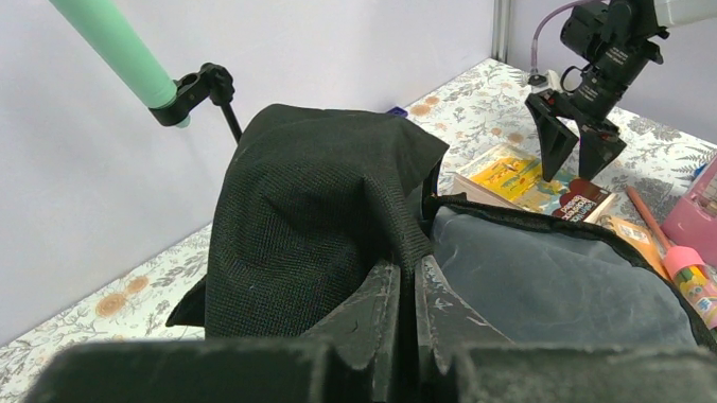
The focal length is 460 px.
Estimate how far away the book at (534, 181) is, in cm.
65.2
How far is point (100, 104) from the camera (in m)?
0.530
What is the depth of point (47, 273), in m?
0.583
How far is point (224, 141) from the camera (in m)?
0.671
